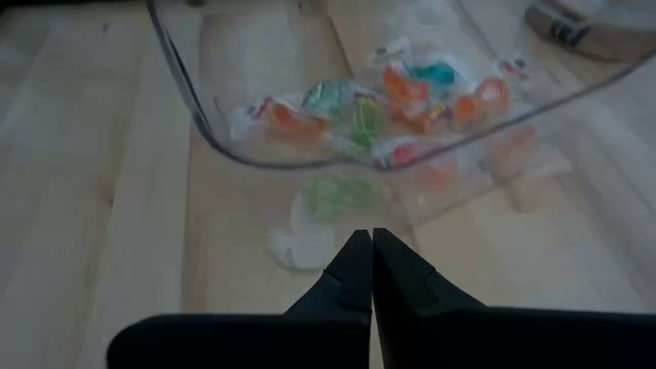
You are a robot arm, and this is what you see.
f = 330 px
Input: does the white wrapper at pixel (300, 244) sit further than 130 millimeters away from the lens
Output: Yes.
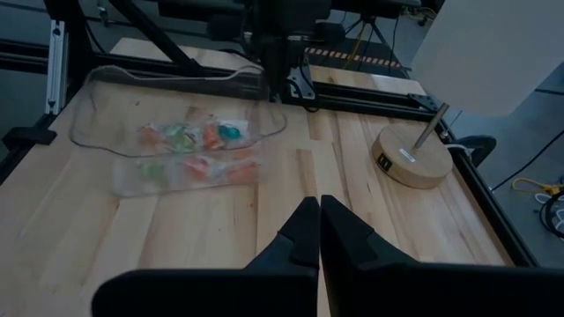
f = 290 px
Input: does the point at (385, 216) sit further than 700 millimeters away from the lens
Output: No.
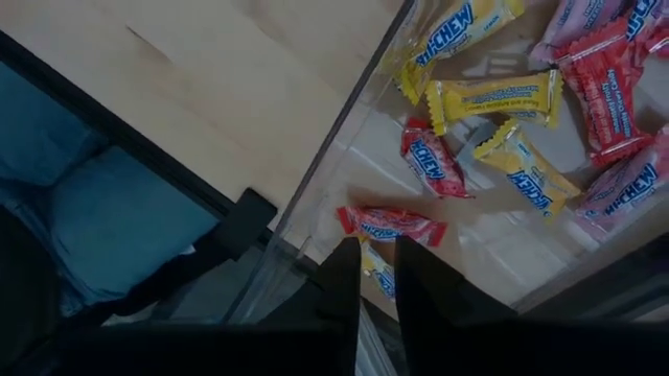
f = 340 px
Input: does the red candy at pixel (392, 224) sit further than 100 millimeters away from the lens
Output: Yes.
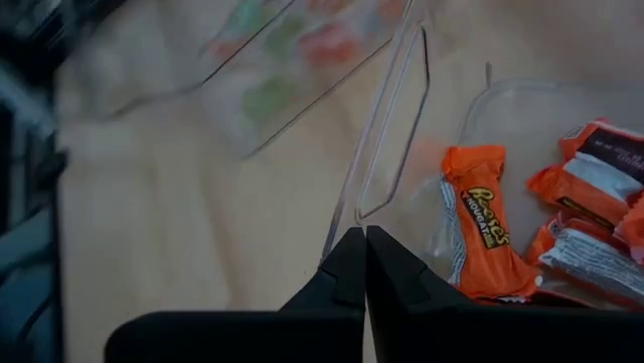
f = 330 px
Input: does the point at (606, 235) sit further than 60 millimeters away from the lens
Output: Yes.
